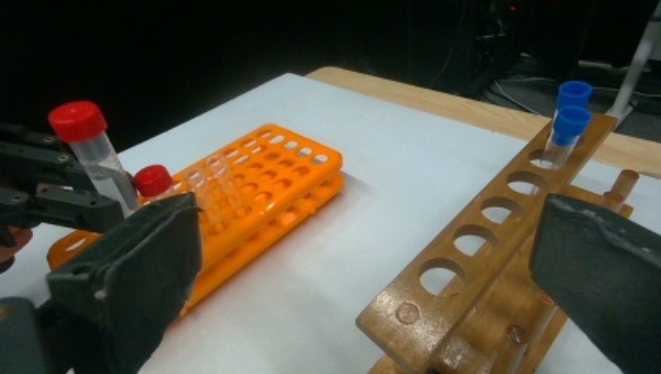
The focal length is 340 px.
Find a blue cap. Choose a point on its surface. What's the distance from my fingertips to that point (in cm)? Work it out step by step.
Where the fingertips would meet: at (356, 206), depth ≈ 11.2 cm
Blue cap: at (572, 119), depth ≈ 19.7 cm
Ahead = object depth - fingertip depth = 19.7 - 11.2 = 8.5 cm
Right of the fingertips ≈ 13.3 cm
Down from the fingertips ≈ -4.6 cm
Total distance = sqrt(ahead^2 + right^2 + down^2) = sqrt(8.5^2 + 13.3^2 + (-4.6)^2) = 16.4 cm
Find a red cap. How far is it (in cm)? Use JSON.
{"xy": [77, 120], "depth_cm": 15.8}
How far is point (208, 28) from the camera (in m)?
1.101
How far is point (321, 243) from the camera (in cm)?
30.6
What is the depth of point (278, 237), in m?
0.302
